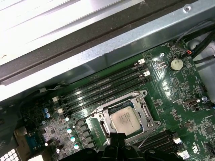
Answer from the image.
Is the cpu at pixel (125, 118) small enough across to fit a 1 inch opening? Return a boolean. false
